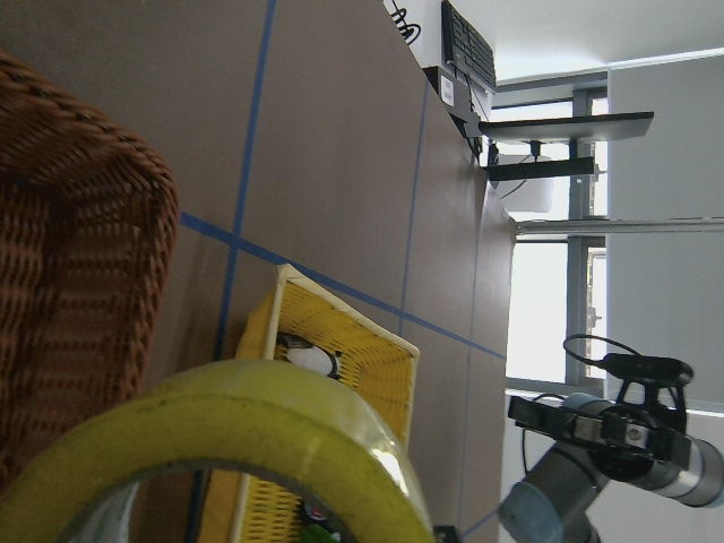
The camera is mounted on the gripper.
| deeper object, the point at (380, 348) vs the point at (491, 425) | the point at (491, 425) |
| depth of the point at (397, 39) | 76.2 centimeters |
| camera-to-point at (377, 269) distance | 72.5 centimeters |
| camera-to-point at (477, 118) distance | 121.7 centimeters |
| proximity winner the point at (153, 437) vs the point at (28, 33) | the point at (153, 437) |
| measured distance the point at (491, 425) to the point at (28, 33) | 128.0 centimeters |
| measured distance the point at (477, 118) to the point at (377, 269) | 65.5 centimeters |
